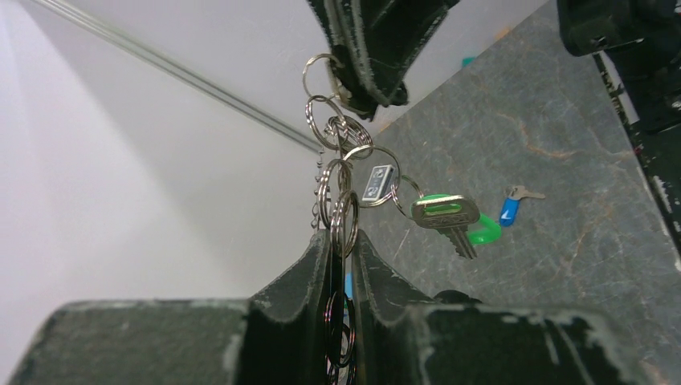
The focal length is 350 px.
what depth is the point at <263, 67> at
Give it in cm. ~88.4 cm.
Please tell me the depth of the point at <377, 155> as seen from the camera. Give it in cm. ~91.0 cm.
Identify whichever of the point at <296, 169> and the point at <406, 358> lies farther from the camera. The point at <296, 169>.
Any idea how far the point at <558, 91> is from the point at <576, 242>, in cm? ~24.6 cm.
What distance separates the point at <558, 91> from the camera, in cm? ~52.2 cm.
